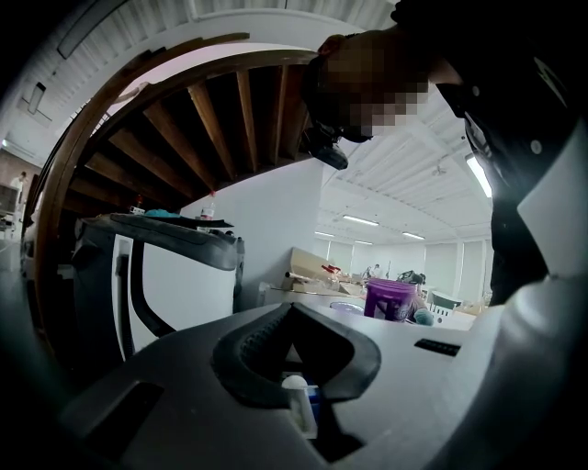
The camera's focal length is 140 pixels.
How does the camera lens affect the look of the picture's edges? The wide-angle lens makes the scene look curved, and the corners fade to black.
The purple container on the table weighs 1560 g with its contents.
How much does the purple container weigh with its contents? 1560 g
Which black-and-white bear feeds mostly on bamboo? The giant panda
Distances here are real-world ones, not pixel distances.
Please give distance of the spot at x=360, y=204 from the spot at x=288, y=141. Around 264 centimetres
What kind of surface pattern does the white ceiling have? The ceiling has a ribbed pattern of parallel lines.
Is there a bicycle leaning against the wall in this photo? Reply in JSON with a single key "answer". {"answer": "no"}
